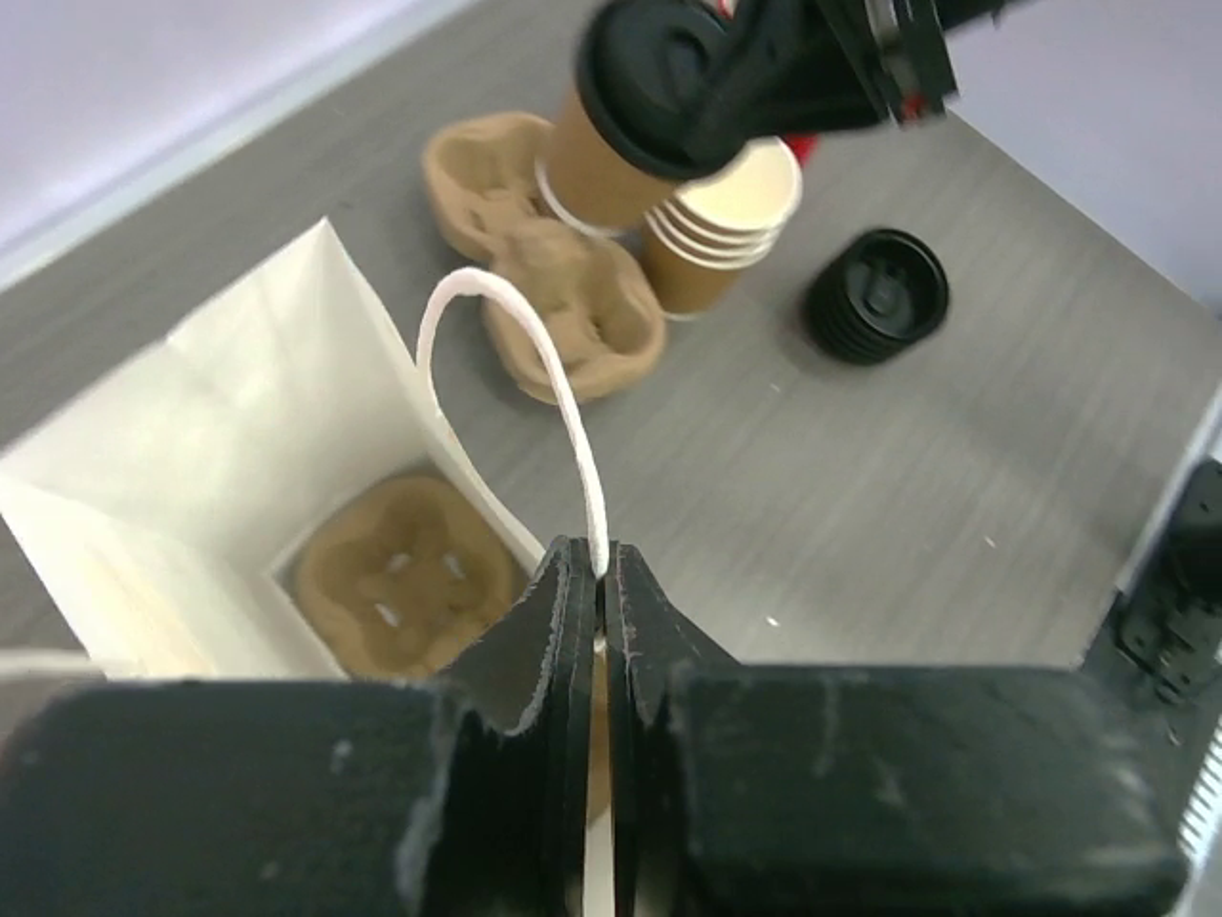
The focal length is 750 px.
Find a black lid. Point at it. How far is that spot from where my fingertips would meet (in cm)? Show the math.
Where the fingertips would meet: at (595, 554), depth ≈ 14.9 cm
Black lid: at (881, 297), depth ≈ 54.8 cm
Ahead = object depth - fingertip depth = 54.8 - 14.9 = 39.9 cm
Right of the fingertips ≈ 20.0 cm
Down from the fingertips ≈ -13.9 cm
Distance = √(ahead² + right² + down²) = √(39.9² + 20.0² + (-13.9)²) = 46.7 cm
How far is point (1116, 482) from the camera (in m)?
0.591
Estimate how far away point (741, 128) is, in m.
0.292
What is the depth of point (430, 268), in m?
0.539
